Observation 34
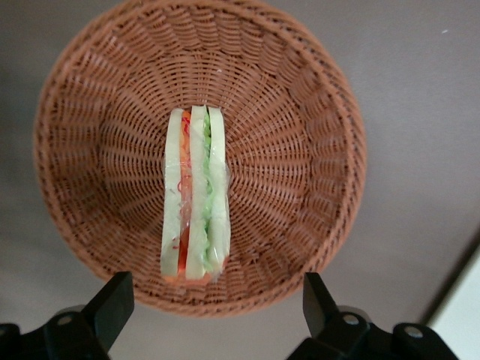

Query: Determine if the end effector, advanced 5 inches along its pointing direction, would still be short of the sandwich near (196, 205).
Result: no
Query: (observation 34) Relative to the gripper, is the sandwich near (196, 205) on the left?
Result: yes
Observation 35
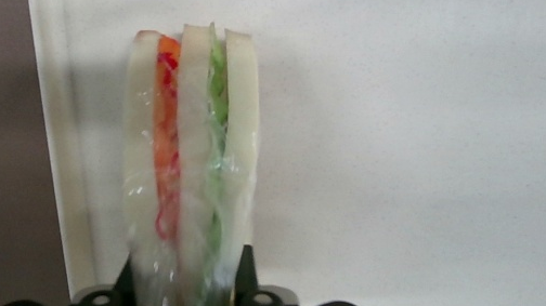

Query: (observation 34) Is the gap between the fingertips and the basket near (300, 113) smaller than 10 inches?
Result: yes
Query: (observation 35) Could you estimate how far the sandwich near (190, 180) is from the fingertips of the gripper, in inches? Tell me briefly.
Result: approx 2.0 inches
